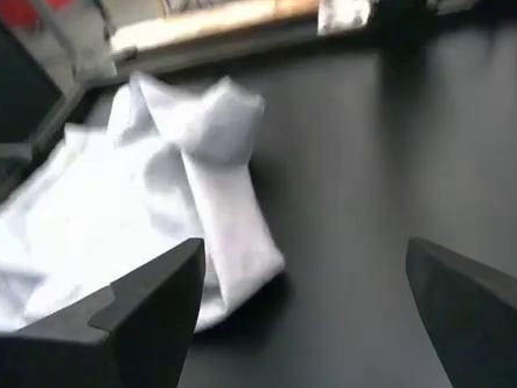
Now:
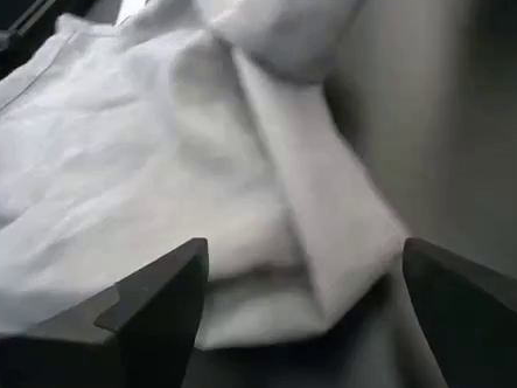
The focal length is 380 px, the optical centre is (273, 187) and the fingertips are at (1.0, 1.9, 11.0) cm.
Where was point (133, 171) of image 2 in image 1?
[121, 238]
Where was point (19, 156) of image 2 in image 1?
[45, 234]
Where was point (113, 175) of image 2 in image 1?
[108, 242]
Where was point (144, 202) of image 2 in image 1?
[128, 258]
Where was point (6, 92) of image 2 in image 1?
[34, 191]
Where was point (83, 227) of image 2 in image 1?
[90, 277]
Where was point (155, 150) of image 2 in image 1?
[135, 223]
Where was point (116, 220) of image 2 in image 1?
[110, 270]
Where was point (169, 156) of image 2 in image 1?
[144, 227]
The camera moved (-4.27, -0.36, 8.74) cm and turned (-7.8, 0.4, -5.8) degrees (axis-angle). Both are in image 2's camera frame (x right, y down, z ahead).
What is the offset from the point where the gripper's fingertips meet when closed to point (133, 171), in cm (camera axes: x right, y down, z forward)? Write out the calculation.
In image 1: (121, 238)
Lens distortion: small
Without the rotation = (121, 238) rotated by (7.8, -0.4, 5.8) degrees = (117, 170)
Shift in x = 117 - 133 = -16 px
Pixels from centre = 117 - 273 = -156 px
Depth = (focal length * move right - pixels from centre * move ahead) / shift = (380 * (-4.27) - (-156) * 8.74) / (-16) = (-1622.6 - (-1363.44)) / (-16) = -259.16 / (-16) = 16.2 cm
Right of the camera = (x - centre x) * depth / focal length = (133 - 273) * 16.2 / 380 = -6.0 cm
Down from the camera = (y - centre y) * depth / focal length = (171 - 187) * 16.2 / 380 = -0.7 cm
Offset = (right, down, depth) - fingertips = (-6.0, -0.7, 16.2) - (1.0, 1.9, 11.0) = (-7.0, -2.6, 5.2) cm
Between the fingers? no
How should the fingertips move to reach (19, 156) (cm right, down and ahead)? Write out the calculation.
In image 1: (45, 234)
Lens distortion: small
Without the rotation = (45, 234) rotated by (7.8, -0.4, 5.8) degrees = (41, 159)
Shift in x = 41 - 19 = 22 px
Pixels from centre = 41 - 273 = -232 px
Depth = (focal length * move right - pixels from centre * move ahead) / shift = (380 * (-4.27) - (-232) * 8.74) / 22 = (-1622.6 - (-2027.68)) / 22 = 405.08 / 22 = 18.4 cm
Right of the camera ~ -12.5 cm
Down from the camera ~ -1.5 cm
Offset = (right, down, depth) - fingertips = (-12.5, -1.5, 18.4) - (1.0, 1.9, 11.0) = (-13.5, -3.4, 7.4) cm
Between the fingers? no
